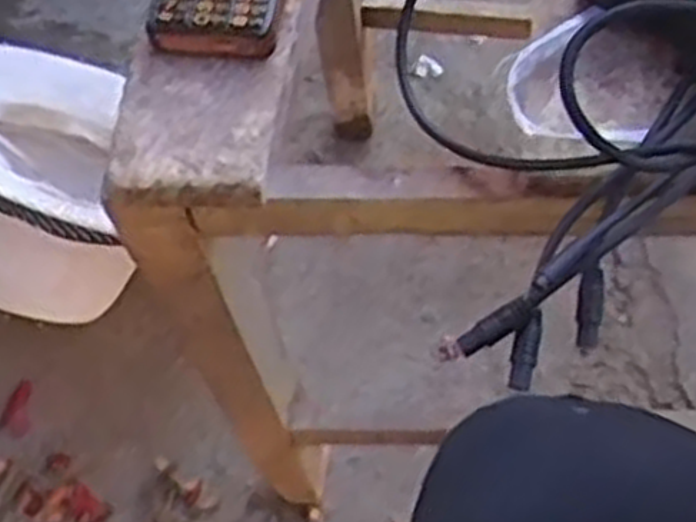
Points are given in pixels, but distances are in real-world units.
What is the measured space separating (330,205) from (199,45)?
9.2 centimetres

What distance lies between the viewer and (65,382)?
2.970 feet

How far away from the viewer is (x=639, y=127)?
0.458m

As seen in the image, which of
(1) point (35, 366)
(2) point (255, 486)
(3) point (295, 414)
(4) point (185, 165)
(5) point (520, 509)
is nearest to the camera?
(5) point (520, 509)

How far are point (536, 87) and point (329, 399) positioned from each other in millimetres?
438

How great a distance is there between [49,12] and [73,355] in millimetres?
395

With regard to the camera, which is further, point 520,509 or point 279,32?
point 279,32

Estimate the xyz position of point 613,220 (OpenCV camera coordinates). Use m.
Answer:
(0.105, -0.016, 0.428)

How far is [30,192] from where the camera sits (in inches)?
30.03

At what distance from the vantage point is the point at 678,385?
0.839 meters

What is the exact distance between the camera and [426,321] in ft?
2.922

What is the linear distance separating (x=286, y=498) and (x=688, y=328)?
0.344 meters

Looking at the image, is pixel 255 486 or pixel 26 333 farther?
pixel 26 333

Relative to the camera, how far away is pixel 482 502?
0.373m

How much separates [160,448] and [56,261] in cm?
16.8

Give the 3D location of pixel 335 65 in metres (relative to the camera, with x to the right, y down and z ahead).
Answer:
(-0.011, -0.163, 0.912)

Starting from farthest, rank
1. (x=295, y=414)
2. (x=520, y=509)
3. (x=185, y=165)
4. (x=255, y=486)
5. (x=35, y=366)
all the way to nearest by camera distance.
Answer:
(x=35, y=366)
(x=255, y=486)
(x=295, y=414)
(x=185, y=165)
(x=520, y=509)

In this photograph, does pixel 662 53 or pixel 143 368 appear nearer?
pixel 662 53

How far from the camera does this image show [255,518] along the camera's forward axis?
83.3 cm

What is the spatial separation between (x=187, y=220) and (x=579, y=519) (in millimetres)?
221

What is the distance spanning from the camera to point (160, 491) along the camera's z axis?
85.2 cm

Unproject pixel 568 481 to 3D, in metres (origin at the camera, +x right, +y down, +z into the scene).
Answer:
(0.074, 0.074, 0.371)

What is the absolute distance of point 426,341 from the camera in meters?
0.884
